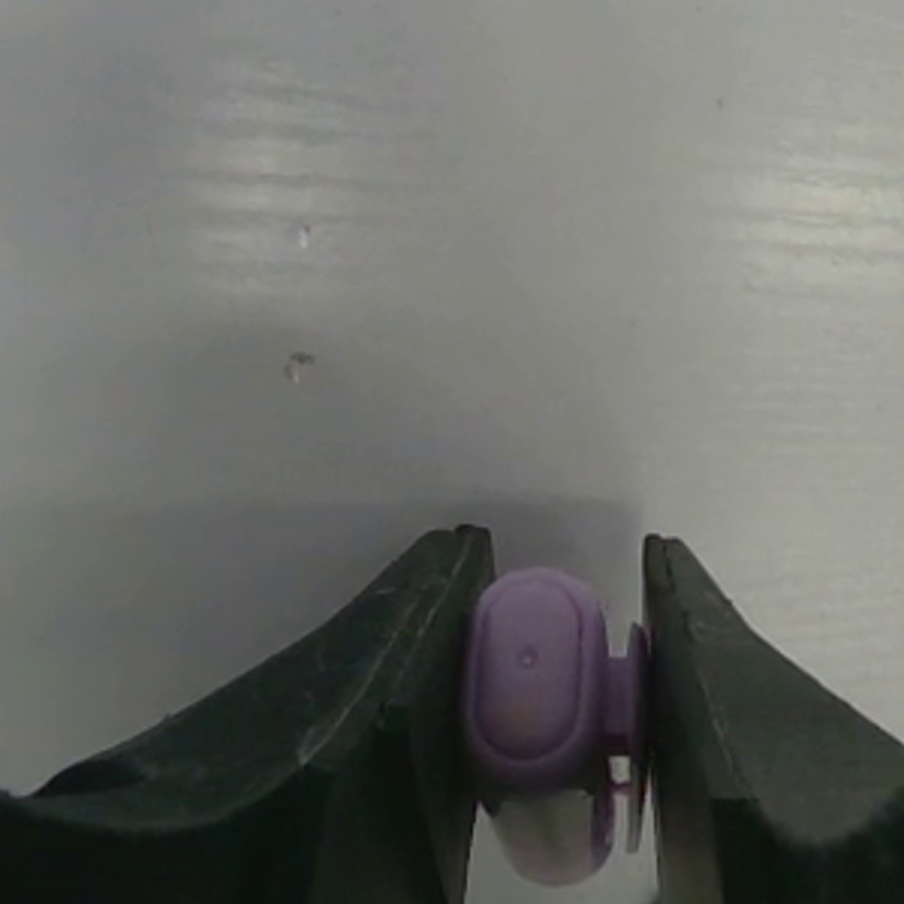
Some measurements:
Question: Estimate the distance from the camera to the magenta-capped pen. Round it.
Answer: roughly 11 centimeters

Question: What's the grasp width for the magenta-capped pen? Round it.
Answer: roughly 2 centimeters

